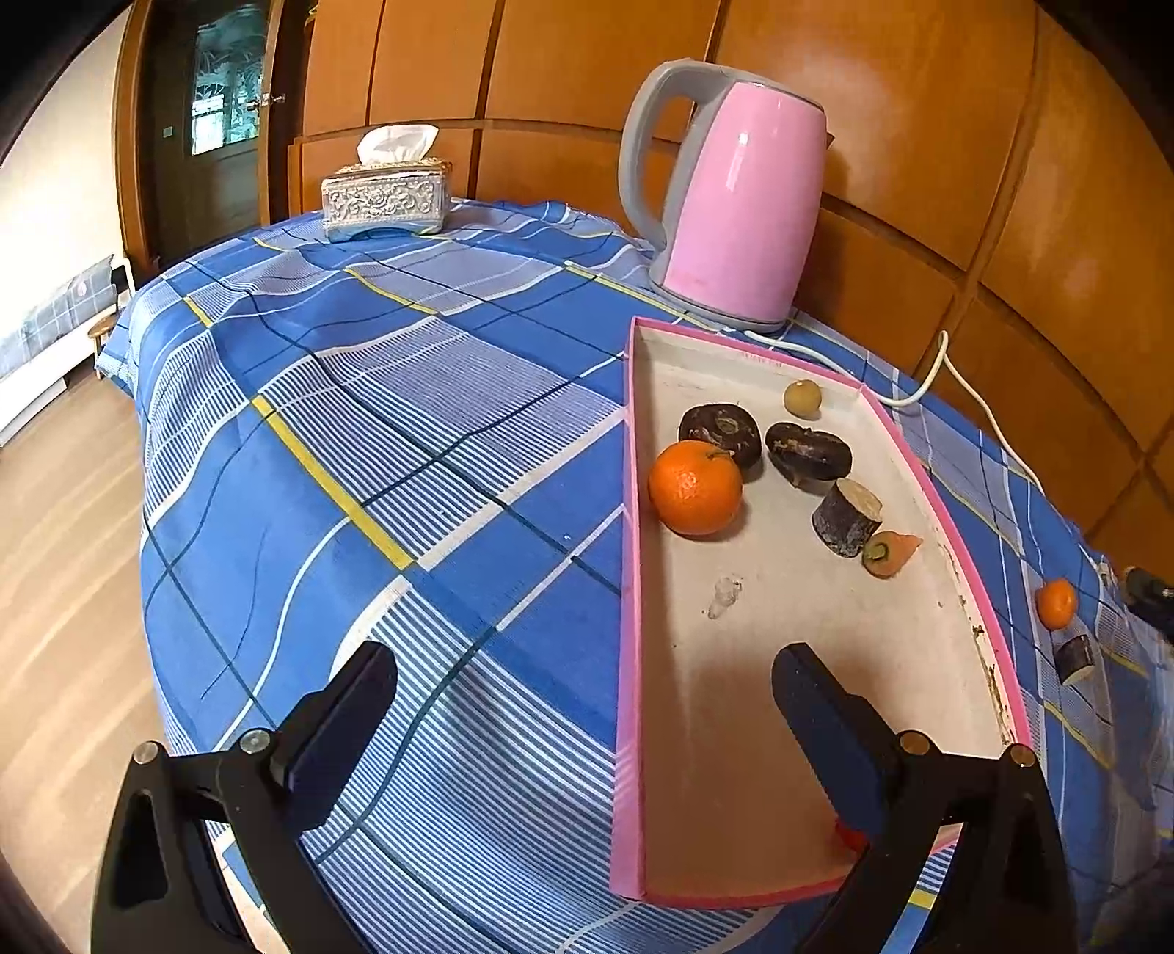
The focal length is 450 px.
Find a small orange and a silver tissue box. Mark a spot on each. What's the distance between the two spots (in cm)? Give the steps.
Small orange: pixel (695, 478), depth ≈ 17.0 cm
Silver tissue box: pixel (381, 194), depth ≈ 42.7 cm
Gap in the image plane ≈ 49.3 cm
Depth gap = 42.7 - 17.0 = 25.7 cm
Distance = √(gap in the image plane² + depth gap²) = √(49.3² + 25.7²) = 55.6 cm
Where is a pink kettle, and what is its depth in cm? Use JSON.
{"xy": [731, 243], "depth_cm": 31.9}
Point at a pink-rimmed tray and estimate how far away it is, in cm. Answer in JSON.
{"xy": [723, 813], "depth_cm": 11.5}
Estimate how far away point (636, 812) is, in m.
0.09
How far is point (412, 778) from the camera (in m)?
0.12
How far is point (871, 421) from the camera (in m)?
0.27
